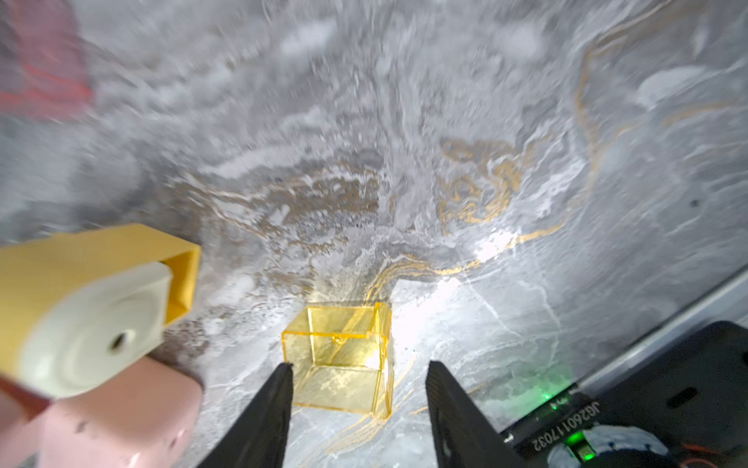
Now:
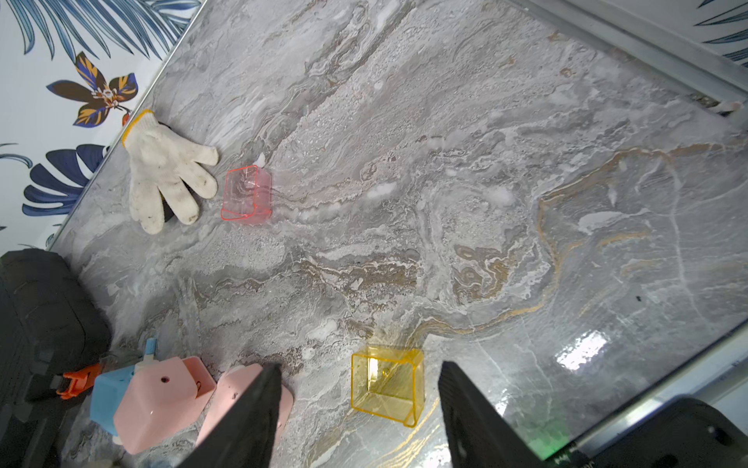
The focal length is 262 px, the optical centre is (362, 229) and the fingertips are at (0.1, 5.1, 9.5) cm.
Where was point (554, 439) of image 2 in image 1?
[554, 385]
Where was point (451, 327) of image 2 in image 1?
[432, 266]
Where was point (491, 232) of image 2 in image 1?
[501, 112]
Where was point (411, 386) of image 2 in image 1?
[374, 350]
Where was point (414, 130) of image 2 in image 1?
out of view
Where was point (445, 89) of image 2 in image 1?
out of view
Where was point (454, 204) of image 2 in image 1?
[442, 62]
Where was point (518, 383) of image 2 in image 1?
[519, 328]
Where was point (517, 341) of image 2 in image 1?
[524, 277]
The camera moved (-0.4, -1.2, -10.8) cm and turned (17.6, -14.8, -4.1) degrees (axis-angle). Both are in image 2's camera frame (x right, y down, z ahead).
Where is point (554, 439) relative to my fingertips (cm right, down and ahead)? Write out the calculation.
In image 1: (554, 385)
Lens distortion: small
Without the rotation = (554, 385) rotated by (-17.6, 14.8, 4.1) degrees = (778, 651)
Shift in x = 778 - 554 = 224 px
Pixels from centre = 778 - 362 = 416 px
Depth = (focal length · move right - pixels from centre · move ahead) / shift = (262 · (-0.4) - 416 · (-10.8)) / 224 = (-104.8 - (-4492.8)) / 224 = 4388 / 224 = 19.6 cm
Right of the camera ≈ 14.4 cm
Down from the camera ≈ 14.7 cm
From the fingertips = (right, down, depth) - fingertips = (14.4, 14.7, 19.6) - (0.1, 5.1, 9.5) = (14.3, 9.6, 10.1) cm
Is that point where the fingertips would close? no
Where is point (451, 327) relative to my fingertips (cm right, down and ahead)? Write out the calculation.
In image 1: (432, 266)
Lens distortion: small
Without the rotation = (432, 266) rotated by (-17.6, 14.8, 4.1) degrees = (518, 375)
Shift in x = 518 - 451 = 67 px
Pixels from centre = 518 - 362 = 156 px
Depth = (focal length · move right - pixels from centre · move ahead) / shift = (262 · (-0.4) - 156 · (-10.8)) / 67 = (-104.8 - (-1684.8)) / 67 = 1580 / 67 = 23.6 cm
Right of the camera ≈ 8.0 cm
Down from the camera ≈ 8.2 cm
From the fingertips = (right, down, depth) - fingertips = (8.0, 8.2, 23.6) - (0.1, 5.1, 9.5) = (7.9, 3.1, 14.1) cm
Is that point where the fingertips would close? no
